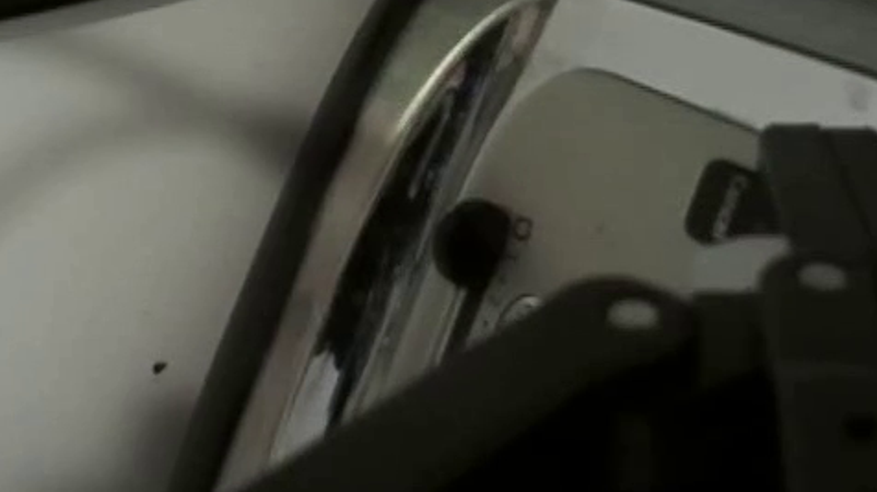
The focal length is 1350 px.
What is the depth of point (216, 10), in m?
0.229
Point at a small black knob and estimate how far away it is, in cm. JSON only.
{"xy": [468, 244], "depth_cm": 20.0}
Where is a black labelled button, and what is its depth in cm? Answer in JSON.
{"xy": [723, 198], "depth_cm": 18.7}
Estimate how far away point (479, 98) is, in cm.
20.9
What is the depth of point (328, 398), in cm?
20.3
